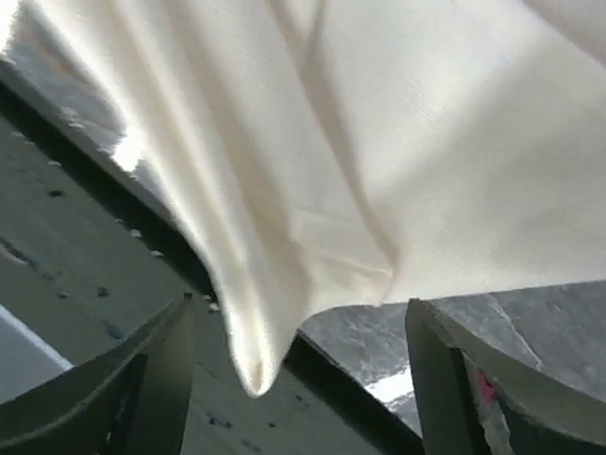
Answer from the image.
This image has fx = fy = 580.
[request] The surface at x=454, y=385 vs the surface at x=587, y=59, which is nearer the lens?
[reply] the surface at x=454, y=385
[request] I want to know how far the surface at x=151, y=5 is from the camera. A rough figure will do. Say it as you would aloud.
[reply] seventeen centimetres
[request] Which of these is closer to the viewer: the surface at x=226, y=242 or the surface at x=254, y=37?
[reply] the surface at x=254, y=37
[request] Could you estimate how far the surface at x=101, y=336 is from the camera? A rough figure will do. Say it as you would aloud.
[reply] twenty-eight centimetres
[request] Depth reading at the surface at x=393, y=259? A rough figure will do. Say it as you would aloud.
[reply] eighteen centimetres
